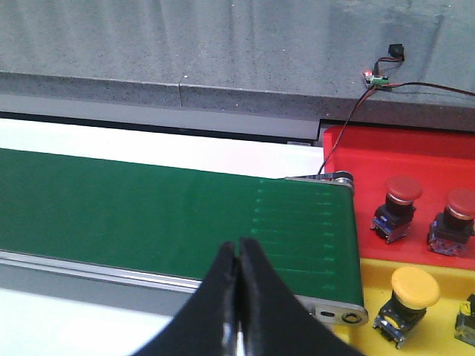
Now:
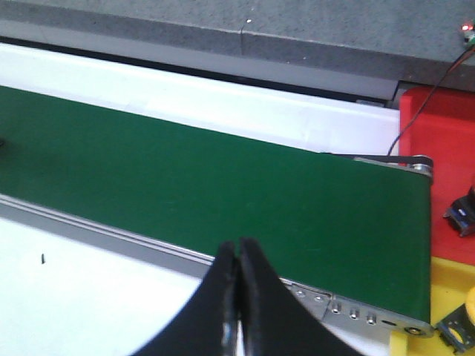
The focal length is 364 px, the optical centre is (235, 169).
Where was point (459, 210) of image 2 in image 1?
[381, 217]
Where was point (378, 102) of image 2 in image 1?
[306, 142]
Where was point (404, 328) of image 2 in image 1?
[341, 317]
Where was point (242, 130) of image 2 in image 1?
hidden
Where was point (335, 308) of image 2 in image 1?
hidden
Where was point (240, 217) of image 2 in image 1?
[181, 234]
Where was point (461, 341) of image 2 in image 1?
[397, 327]
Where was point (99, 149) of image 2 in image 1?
[39, 188]
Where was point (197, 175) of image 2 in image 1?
[139, 202]
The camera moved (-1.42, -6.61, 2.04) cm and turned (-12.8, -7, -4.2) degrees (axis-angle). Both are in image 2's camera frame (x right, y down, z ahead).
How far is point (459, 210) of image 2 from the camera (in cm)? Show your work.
Match in image 1: (381, 217)
Lens distortion: small
With the camera's turn undone = (381, 217) rotated by (12.8, 7, 4.2) degrees = (433, 149)
Parallax in y = 149 − 210 = -61 px
Pixels from centre = 149 − 169 = -20 px
Depth = (focal length × move down − pixels from centre × move ahead) / parallax = (364 × (-6.61) − (-20) × 2.04) / (-61) = (-2406.04 − (-40.8)) / (-61) = -2365.24 / (-61) = 38.8 cm
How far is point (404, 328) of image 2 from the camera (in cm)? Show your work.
Match in image 1: (341, 317)
Lens distortion: small
With the camera's turn undone = (341, 317) rotated by (12.8, 7, 4.2) degrees = (374, 241)
Parallax in y = 241 − 328 = -87 px
Pixels from centre = 241 − 169 = 72 px
Depth = (focal length × move down − pixels from centre × move ahead) / parallax = (364 × (-6.61) − 72 × 2.04) / (-87) = (-2406.04 − 146.88) / (-87) = -2552.92 / (-87) = 29.3 cm
